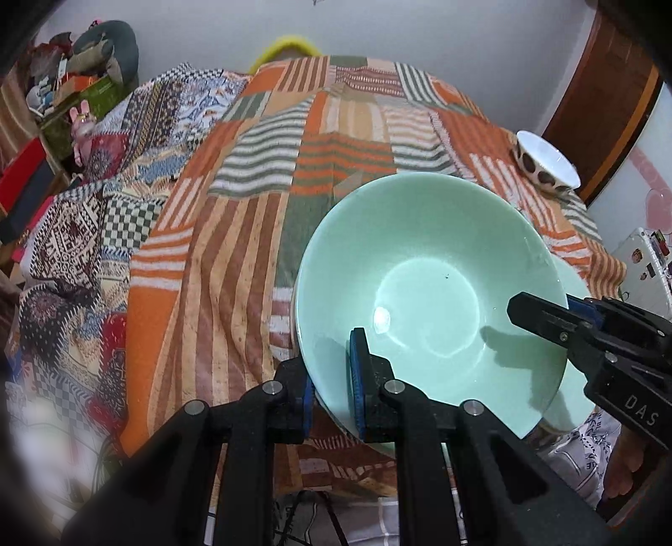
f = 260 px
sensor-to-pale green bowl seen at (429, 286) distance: 0.147 metres
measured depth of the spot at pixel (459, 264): 0.150 metres
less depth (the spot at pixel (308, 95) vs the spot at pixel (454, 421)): the spot at pixel (454, 421)
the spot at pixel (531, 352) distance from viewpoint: 0.113 metres
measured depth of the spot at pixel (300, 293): 0.098 metres
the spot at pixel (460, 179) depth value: 0.131 metres
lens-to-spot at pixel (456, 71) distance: 1.165 metres
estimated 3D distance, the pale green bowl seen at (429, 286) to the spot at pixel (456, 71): 1.813 metres
